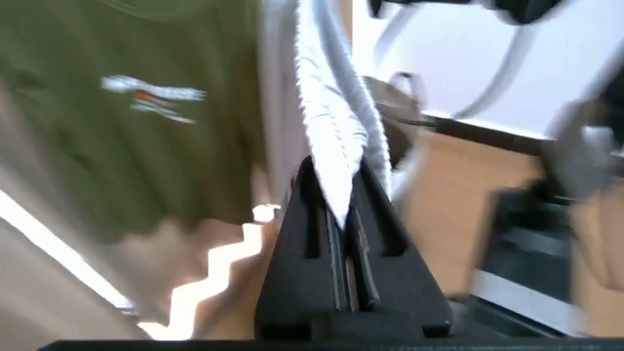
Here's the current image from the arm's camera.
(1) Which is farther away in this picture, point (20, 214) or point (447, 245)? Tell me briefly.
Solution: point (447, 245)
(2) In the actual world, point (141, 112) is how far from point (58, 305)? (Unit: cm) Answer in a sentence.
Solution: My estimate is 51.5 centimeters.
(3) For this image, determine the depth of point (136, 326). (Unit: cm) Tell me briefly.
Solution: Roughly 89.3 centimeters.
(4) From this vantage point, how far off is point (141, 112)? (Unit: cm) Tell me briefly.
Solution: Maybe 56.1 centimeters.
(5) For this image, determine the depth of point (149, 36). (Unit: cm) Tell me briefly.
Solution: 47.5 centimeters.
(6) Estimate the distance between the camera and point (58, 305). (Unit: cm) Answer in a sentence.
Solution: Its depth is about 71.5 centimeters.
(7) Need depth of point (250, 136) from the camera. (Unit: cm) Answer in a sentence.
Solution: It's about 62.3 centimeters away.
